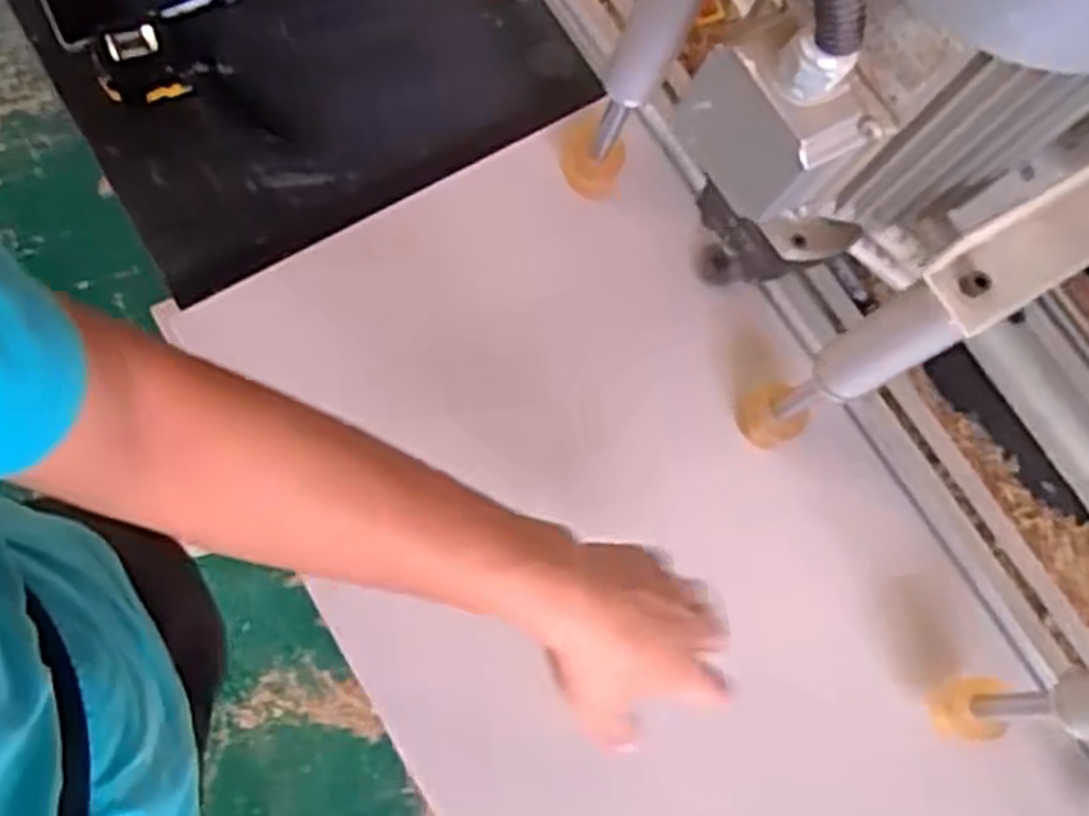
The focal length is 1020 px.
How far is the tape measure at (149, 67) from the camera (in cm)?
77.1
